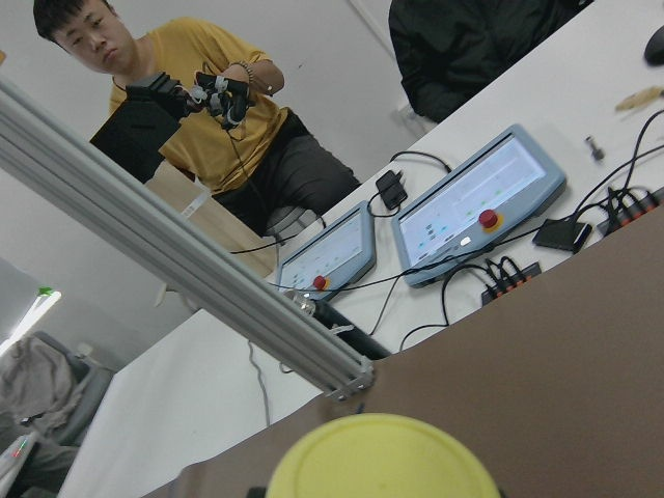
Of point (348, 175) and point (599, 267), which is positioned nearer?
point (599, 267)

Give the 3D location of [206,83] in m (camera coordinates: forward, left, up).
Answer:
(1.120, 0.295, 0.383)

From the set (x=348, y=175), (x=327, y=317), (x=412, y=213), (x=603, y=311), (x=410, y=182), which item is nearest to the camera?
(x=603, y=311)

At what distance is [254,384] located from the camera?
1012mm

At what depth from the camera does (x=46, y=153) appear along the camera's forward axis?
1.363ft

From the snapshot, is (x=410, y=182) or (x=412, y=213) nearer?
(x=412, y=213)

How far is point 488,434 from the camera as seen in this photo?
0.458 meters

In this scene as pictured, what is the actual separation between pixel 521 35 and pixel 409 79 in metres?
0.365

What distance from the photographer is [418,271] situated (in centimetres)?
80.8

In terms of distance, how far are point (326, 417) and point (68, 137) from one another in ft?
1.440

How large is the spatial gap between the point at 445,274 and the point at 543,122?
13.48 inches

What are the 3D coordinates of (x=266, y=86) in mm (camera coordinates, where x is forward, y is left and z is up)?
(1534, 215, 515)

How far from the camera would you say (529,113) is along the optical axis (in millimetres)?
914

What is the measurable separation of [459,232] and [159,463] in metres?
0.842

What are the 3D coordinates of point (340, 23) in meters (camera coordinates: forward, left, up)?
(2.138, -0.034, 1.000)

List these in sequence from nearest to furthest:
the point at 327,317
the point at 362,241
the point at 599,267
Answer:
the point at 599,267
the point at 327,317
the point at 362,241

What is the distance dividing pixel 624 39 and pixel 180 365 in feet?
4.197

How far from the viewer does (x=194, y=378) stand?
1.236 meters

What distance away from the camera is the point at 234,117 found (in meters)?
1.128

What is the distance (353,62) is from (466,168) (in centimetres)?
153.8

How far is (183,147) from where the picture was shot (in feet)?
5.076

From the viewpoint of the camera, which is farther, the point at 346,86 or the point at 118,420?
the point at 346,86

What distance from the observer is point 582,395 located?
41.8 centimetres
